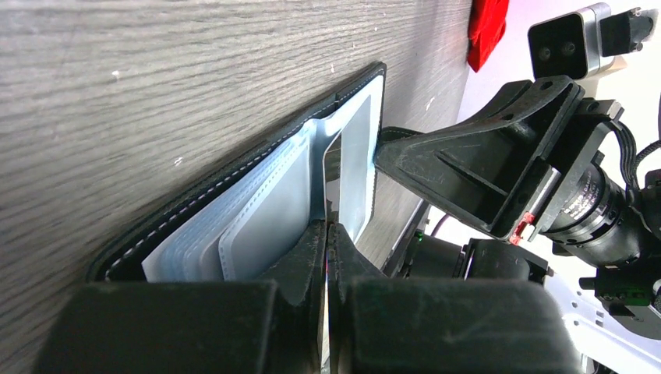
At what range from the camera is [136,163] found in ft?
0.226

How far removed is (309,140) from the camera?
5.06 inches

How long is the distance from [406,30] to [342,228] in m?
0.140

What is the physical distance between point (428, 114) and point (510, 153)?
0.154 metres

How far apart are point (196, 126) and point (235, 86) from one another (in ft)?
0.054

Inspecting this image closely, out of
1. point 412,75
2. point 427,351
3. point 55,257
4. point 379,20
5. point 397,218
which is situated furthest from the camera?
point 397,218

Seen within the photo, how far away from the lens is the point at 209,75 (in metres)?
0.080

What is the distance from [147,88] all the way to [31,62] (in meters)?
0.019

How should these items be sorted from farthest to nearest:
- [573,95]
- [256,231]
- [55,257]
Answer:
[573,95] > [256,231] > [55,257]

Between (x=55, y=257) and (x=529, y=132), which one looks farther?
(x=529, y=132)

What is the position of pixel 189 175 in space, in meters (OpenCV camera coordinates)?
(-0.035, -0.003, 0.083)

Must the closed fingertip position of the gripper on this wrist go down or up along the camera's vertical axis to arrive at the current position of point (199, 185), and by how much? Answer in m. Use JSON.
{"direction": "up", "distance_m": 0.019}

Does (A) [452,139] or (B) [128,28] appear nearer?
(B) [128,28]

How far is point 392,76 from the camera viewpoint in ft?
0.674

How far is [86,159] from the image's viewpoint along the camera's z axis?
60 millimetres

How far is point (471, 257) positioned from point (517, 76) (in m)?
0.335

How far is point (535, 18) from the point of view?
1.635 feet

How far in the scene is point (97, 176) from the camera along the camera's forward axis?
0.063 m

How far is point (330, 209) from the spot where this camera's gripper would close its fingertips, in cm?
1.1

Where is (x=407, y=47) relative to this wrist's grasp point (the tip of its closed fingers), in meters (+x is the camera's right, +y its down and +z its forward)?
(0.052, -0.109, 0.066)

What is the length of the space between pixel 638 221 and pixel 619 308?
74 mm

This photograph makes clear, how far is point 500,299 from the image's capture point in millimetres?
33

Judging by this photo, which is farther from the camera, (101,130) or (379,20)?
(379,20)

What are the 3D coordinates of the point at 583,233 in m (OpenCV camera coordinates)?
(0.166, 0.029, 0.219)

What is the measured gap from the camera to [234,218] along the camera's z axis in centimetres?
9.7

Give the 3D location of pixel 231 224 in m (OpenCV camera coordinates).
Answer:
(-0.028, 0.010, 0.096)

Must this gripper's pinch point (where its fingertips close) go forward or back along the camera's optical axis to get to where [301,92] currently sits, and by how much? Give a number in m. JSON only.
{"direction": "back", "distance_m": 0.031}
